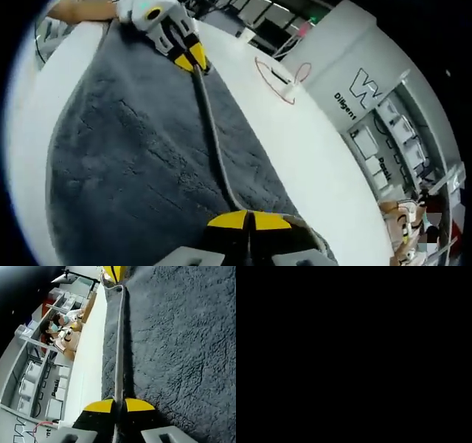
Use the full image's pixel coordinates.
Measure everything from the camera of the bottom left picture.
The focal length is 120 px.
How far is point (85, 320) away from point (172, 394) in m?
1.310

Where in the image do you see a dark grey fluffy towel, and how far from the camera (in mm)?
[207, 328], 63 mm

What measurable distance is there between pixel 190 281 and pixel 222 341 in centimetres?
6.6

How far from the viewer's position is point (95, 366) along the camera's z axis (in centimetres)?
29.9

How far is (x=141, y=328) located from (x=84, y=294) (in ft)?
17.077

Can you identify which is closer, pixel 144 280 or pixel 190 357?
pixel 190 357

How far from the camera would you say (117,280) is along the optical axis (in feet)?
0.741

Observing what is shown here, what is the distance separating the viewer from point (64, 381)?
2.263m

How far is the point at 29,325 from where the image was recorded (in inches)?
93.27

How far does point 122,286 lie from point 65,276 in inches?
81.28

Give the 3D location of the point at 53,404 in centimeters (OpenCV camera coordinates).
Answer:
(-115.2, 92.5, 185.9)

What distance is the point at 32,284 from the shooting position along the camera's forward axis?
2.569 m

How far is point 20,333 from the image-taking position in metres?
2.067

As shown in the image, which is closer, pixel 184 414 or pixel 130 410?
pixel 184 414

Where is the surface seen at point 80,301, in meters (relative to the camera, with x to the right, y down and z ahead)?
(-1.436, -1.998, 4.148)

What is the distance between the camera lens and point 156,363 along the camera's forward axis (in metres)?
0.103

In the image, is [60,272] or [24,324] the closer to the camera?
[24,324]

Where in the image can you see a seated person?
[54, 327]

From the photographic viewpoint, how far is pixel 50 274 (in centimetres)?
335.2
